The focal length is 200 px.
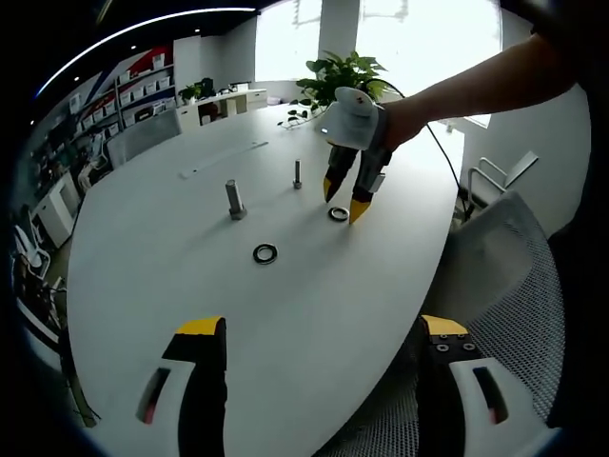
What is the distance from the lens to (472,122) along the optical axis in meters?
1.390

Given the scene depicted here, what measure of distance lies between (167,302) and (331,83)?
0.880 meters

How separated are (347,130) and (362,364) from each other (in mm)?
252

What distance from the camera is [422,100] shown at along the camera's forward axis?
0.201 metres

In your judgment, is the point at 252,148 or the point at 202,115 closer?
the point at 252,148

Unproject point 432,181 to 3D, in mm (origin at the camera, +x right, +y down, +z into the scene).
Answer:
(312, -140, 464)

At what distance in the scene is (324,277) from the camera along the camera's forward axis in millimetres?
249

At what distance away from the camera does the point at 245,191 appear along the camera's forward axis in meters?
0.379

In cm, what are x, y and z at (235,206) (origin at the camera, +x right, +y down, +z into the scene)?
(-13.1, -4.4, 30.8)

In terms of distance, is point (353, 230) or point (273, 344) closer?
point (273, 344)

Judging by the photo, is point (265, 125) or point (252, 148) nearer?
point (252, 148)

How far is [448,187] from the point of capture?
0.455m

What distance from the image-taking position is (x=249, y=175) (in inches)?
16.85

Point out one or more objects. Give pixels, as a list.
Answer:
- mesh chair (495, 276)

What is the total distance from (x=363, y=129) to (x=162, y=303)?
33.4 centimetres

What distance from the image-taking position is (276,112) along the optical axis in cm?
96.1

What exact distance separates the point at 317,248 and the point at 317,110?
84.7cm

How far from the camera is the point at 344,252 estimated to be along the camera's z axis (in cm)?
28.0
